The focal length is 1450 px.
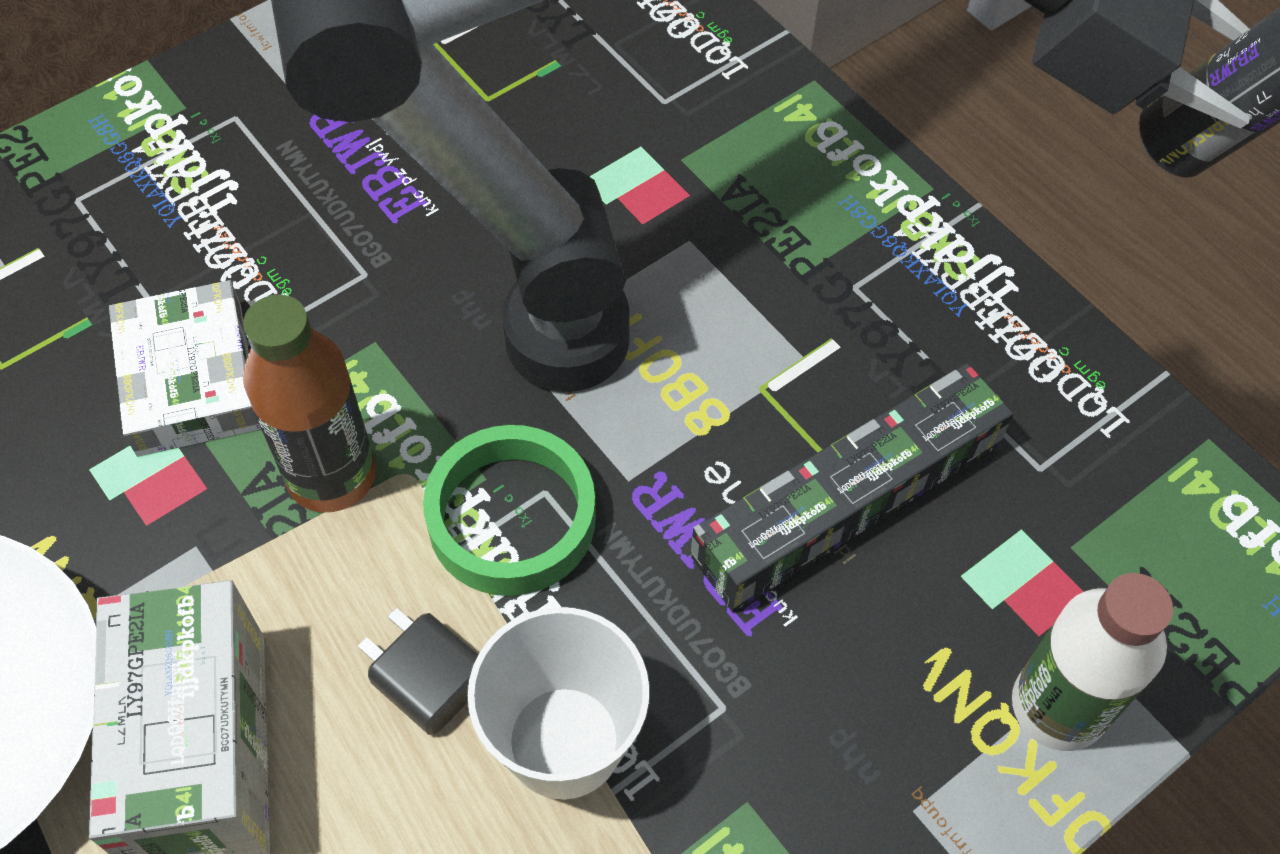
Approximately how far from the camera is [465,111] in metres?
0.668

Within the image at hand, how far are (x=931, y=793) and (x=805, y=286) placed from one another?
1.049 ft

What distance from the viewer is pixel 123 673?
0.689 meters

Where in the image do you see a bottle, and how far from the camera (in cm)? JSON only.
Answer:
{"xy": [1093, 662], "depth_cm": 67.1}

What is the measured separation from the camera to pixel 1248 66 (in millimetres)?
795

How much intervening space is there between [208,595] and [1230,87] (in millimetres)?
611

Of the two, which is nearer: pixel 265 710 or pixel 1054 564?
pixel 265 710

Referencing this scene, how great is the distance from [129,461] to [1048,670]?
1.696ft

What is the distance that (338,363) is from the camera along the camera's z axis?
0.733 metres

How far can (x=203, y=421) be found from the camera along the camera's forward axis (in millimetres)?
822

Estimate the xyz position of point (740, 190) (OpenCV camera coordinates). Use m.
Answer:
(0.065, -0.153, 0.938)

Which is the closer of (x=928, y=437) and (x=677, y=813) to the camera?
(x=677, y=813)

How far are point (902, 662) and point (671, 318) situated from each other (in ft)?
0.827

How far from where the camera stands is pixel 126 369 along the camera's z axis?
0.832 metres

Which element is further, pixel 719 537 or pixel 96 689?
pixel 719 537

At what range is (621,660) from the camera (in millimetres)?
712

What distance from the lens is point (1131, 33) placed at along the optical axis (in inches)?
29.79

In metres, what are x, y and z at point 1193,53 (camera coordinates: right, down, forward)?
(0.837, -0.565, 2.199)
